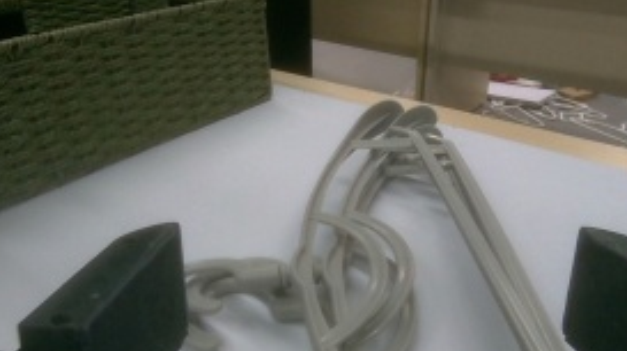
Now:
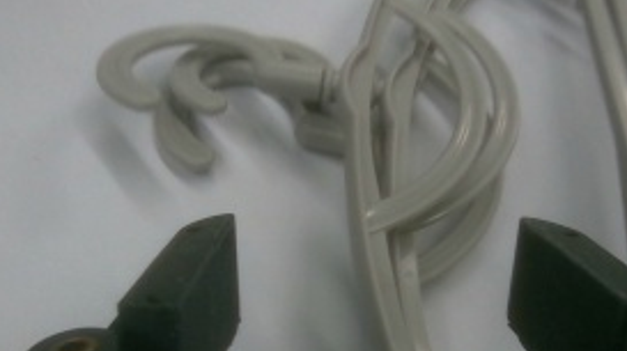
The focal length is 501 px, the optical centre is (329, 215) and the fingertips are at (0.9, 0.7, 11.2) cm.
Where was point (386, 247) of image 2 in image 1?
out of view
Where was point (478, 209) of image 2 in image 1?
[402, 332]
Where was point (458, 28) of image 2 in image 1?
[360, 220]
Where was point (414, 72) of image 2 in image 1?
[340, 254]
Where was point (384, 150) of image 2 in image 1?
[330, 306]
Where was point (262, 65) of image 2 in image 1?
[240, 273]
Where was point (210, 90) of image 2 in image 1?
[208, 299]
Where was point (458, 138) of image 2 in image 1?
[372, 280]
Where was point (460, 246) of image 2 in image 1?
out of view
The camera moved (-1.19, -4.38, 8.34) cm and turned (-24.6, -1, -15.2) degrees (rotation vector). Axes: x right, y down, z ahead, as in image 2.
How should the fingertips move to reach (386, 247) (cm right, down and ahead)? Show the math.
Match in image 1: out of view, so can't triangulate
Depth by eye ≈ 15.5 cm
Right of the camera = (x − centre x) × depth / focal length = (386 − 329) × 15.5 / 501 = 1.8 cm
Down from the camera = (y − centre y) × depth / focal length = (247 − 215) × 15.5 / 501 = 1.0 cm
From the fingertips = (right, down, depth) − fingertips = (1.8, 1.0, 15.5) − (0.9, 0.7, 11.2) = (0.9, 0.3, 4.3) cm
If I closed now, would that point be between the fingertips? no
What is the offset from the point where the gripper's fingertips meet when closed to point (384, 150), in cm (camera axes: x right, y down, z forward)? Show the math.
Match in image 1: (330, 306)
Lens distortion: small
Corrected for the turn = (330, 306) rotated by (24.6, 1, 15.2) degrees = (344, 88)
Shift in y = 88 − 150 = -62 px
Pixels from centre = 88 − 215 = -127 px
Depth = (focal length × move down − pixels from centre × move ahead) / shift = (501 × (-4.38) − (-127) × 8.34) / (-62) = (-2194.38 − (-1059.18)) / (-62) = -1135.2 / (-62) = 18.3 cm
Right of the camera = (x − centre x) × depth / focal length = (384 − 329) × 18.3 / 501 = 2.0 cm
Down from the camera = (y − centre y) × depth / focal length = (150 − 215) × 18.3 / 501 = -2.4 cm
From the fingertips = (right, down, depth) − fingertips = (2.0, -2.4, 18.3) − (0.9, 0.7, 11.2) = (1.1, -3.1, 7.1) cm
If I closed now, would that point be between the fingertips? no
